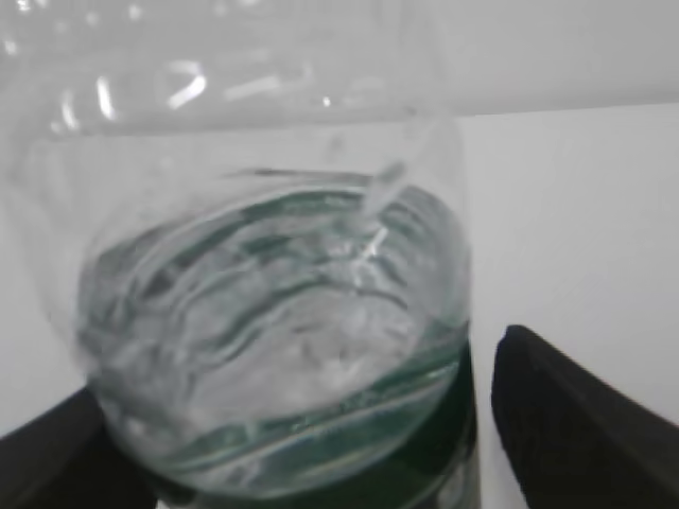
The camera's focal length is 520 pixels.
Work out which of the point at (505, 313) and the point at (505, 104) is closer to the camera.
the point at (505, 313)
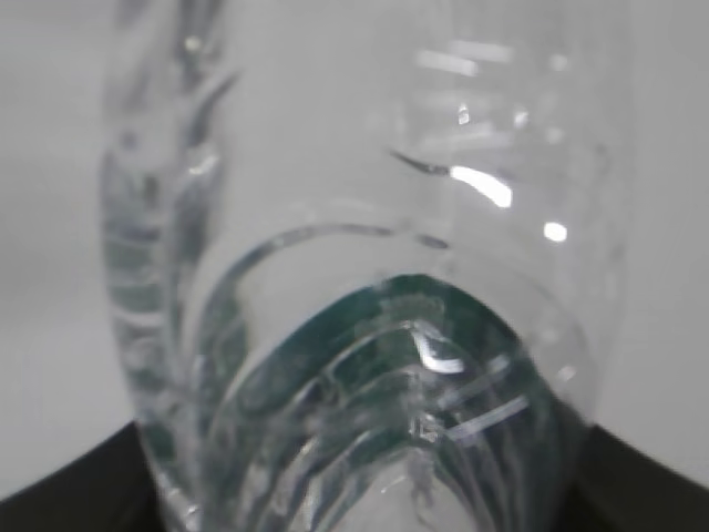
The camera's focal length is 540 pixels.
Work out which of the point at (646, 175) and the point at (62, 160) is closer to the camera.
the point at (62, 160)
